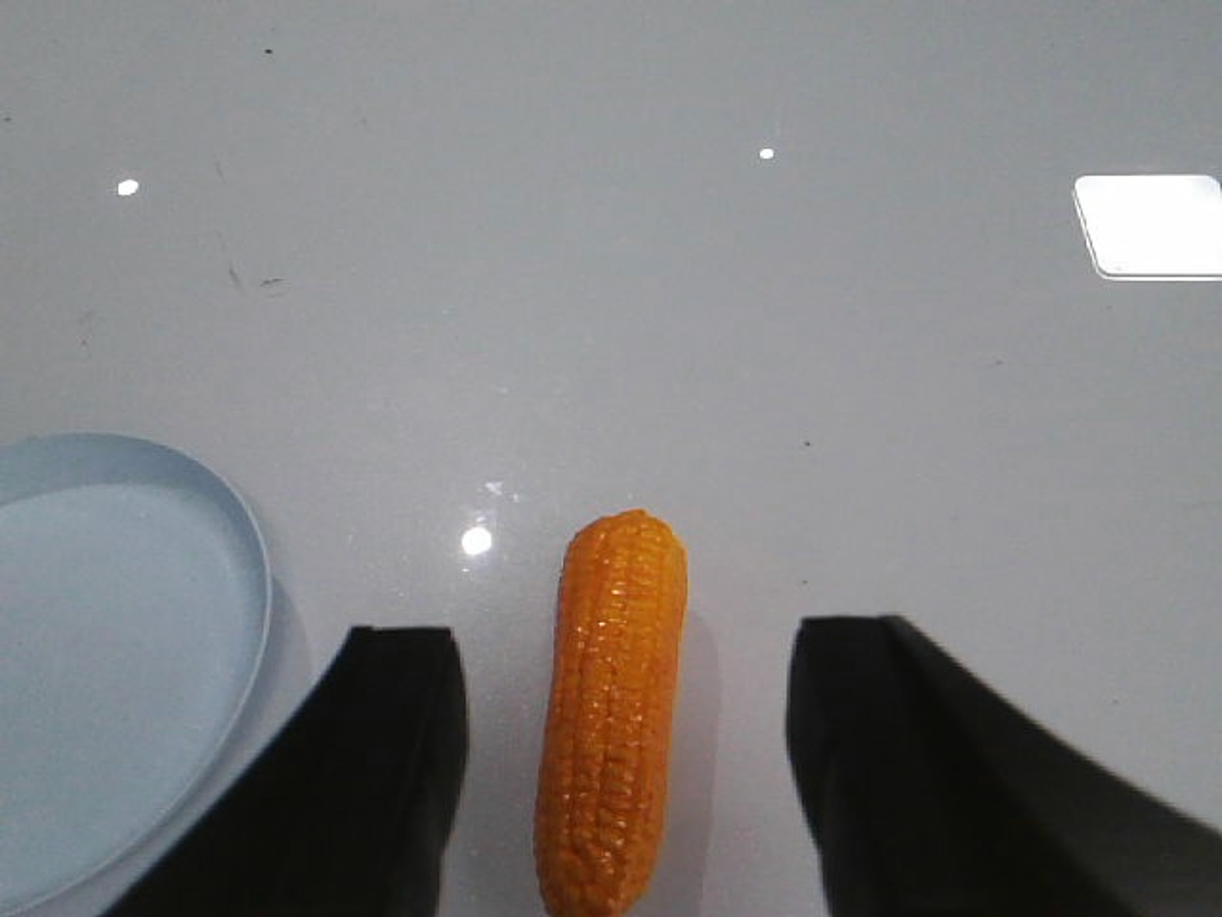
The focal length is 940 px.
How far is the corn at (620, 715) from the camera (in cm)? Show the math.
Actual size ~ 3.8 cm
Edge pixels: (549, 708), (669, 720)
Size in pixels = sqrt((669 - 549)**2 + (720 - 708)**2) = 121 px
Distance = focal length * actual size / size in pixels = 940 * 3.8 / 121 = 29.5 cm
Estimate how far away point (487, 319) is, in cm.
45.3
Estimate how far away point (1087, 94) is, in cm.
52.1
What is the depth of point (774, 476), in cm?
38.6
